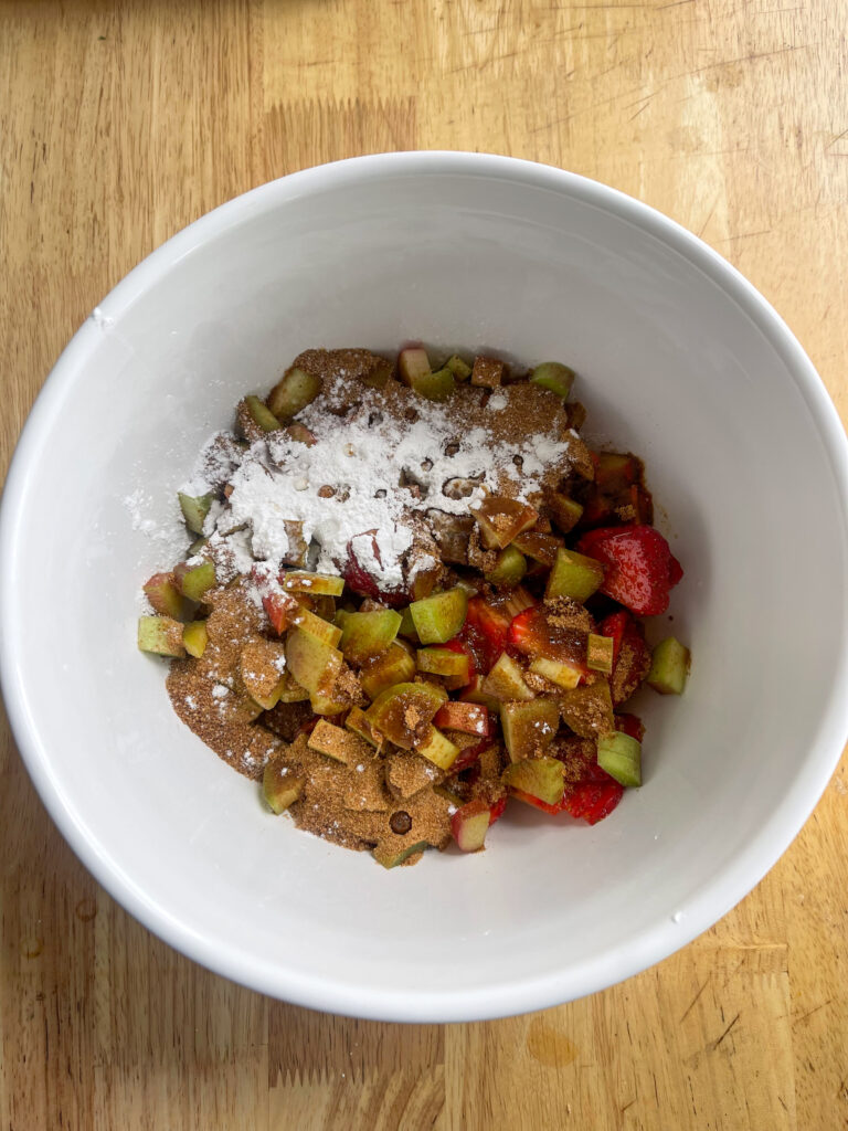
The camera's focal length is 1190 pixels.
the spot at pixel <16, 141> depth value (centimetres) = 46.3
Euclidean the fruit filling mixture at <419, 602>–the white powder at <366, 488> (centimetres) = 4.6
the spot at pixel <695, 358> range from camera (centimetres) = 40.9
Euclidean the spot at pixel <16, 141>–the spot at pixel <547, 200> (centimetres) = 21.8
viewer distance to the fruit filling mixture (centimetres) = 43.0
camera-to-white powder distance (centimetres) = 43.6
